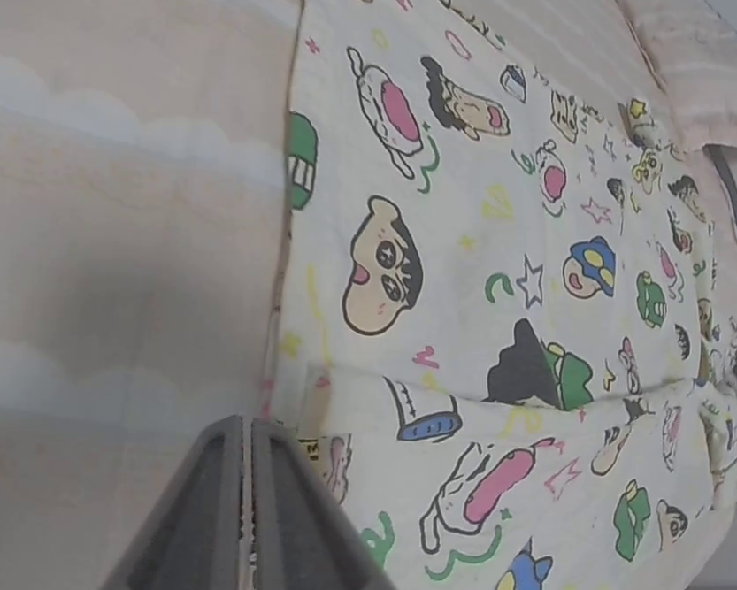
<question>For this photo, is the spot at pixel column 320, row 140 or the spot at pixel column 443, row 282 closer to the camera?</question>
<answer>The spot at pixel column 320, row 140</answer>
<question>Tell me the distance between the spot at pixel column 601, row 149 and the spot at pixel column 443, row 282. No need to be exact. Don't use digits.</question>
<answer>Ten inches</answer>
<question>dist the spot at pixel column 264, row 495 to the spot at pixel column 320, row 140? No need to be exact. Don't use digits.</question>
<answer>Five inches</answer>
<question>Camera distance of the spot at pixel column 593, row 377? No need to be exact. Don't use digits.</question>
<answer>Ten inches</answer>
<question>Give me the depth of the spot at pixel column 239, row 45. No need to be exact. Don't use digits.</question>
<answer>Six inches</answer>
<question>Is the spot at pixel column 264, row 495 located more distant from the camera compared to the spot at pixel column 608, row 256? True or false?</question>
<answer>False</answer>
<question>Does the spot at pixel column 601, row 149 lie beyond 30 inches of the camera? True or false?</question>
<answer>False</answer>
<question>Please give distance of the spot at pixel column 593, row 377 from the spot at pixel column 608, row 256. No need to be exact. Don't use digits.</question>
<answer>Four inches</answer>
